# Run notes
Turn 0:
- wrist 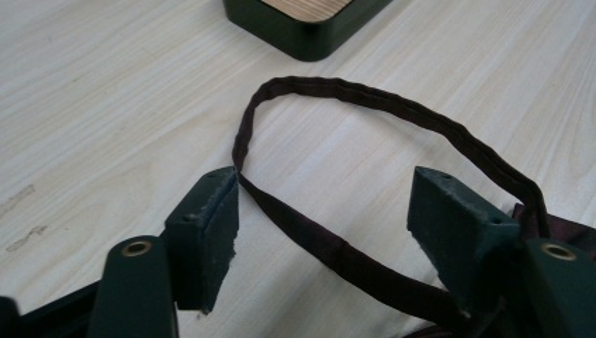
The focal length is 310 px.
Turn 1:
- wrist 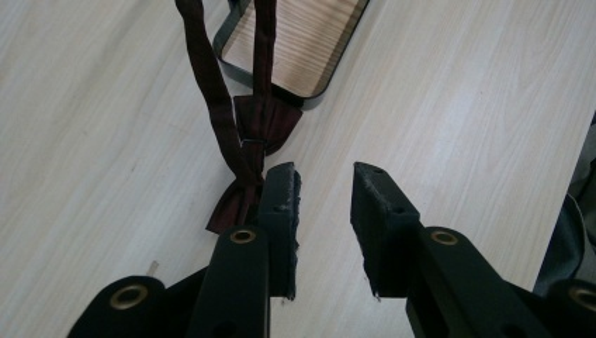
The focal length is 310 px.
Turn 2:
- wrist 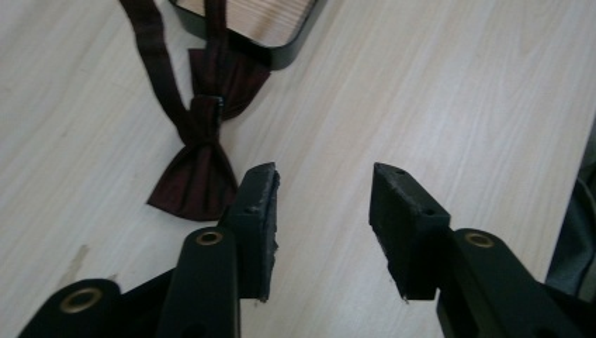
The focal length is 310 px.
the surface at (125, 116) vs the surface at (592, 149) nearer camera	the surface at (125, 116)
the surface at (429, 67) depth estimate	23.5 cm
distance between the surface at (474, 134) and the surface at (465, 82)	4.2 cm
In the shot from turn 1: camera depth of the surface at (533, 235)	26.0 cm
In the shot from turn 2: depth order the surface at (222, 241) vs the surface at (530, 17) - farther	the surface at (530, 17)
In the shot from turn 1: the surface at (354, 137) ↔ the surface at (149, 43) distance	19.9 cm
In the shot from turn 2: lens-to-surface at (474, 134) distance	22.8 cm
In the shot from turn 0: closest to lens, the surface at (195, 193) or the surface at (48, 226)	the surface at (195, 193)
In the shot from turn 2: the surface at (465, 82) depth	23.5 cm
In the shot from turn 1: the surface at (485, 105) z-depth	27.4 cm
